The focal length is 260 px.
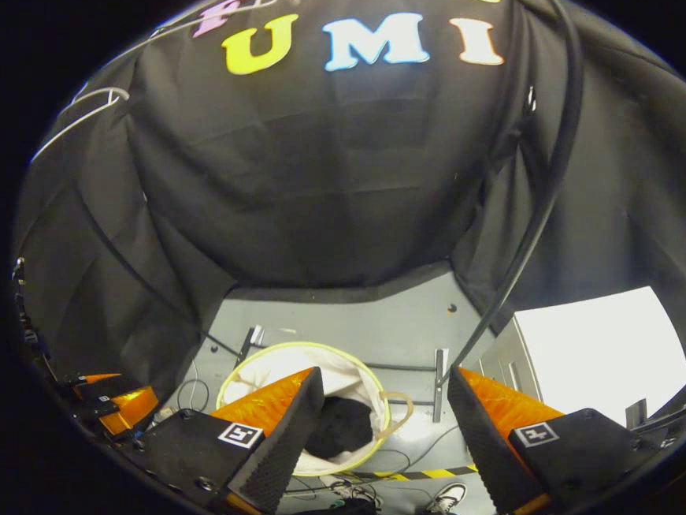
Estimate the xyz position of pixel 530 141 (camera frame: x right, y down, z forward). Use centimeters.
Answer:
(62.3, -47.8, 60.3)

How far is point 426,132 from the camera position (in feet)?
2.355

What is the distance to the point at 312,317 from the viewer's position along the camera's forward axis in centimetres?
109.9

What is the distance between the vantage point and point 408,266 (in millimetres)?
1156

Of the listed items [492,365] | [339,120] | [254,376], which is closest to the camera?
[492,365]

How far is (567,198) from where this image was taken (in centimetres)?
53.3

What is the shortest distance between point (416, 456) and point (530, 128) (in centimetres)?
133.1

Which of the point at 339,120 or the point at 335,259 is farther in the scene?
the point at 335,259

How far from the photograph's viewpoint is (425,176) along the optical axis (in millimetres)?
827

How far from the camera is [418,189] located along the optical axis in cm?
86.4

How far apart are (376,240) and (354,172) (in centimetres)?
32.8

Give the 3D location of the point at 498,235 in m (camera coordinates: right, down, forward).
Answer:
(0.647, -0.113, 0.910)

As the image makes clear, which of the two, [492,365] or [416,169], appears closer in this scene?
[492,365]

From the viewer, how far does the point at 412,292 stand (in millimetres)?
1117

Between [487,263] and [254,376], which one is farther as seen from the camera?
[487,263]

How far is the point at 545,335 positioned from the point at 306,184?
854 millimetres

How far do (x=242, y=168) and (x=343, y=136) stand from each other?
381mm

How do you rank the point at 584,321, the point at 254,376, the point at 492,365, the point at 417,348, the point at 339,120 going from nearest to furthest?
the point at 584,321, the point at 492,365, the point at 254,376, the point at 339,120, the point at 417,348

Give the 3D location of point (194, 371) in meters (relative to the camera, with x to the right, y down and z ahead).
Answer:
(-0.798, 0.627, 0.997)

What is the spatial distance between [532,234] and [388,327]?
34.45 inches

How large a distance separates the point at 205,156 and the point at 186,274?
0.601m

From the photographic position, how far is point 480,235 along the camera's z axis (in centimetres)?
97.2

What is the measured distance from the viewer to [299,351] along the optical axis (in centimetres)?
60.2
